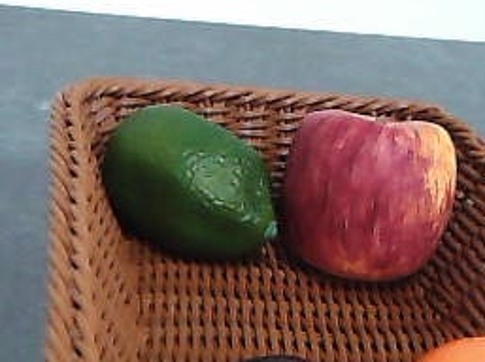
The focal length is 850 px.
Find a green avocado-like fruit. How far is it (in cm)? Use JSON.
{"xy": [187, 187], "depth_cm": 34.8}
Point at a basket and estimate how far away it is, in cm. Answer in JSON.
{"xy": [142, 321], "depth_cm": 33.4}
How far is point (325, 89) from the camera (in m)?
0.61
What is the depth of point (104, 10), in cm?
69.7
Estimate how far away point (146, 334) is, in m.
0.33
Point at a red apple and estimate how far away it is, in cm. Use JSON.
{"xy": [368, 183], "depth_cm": 33.5}
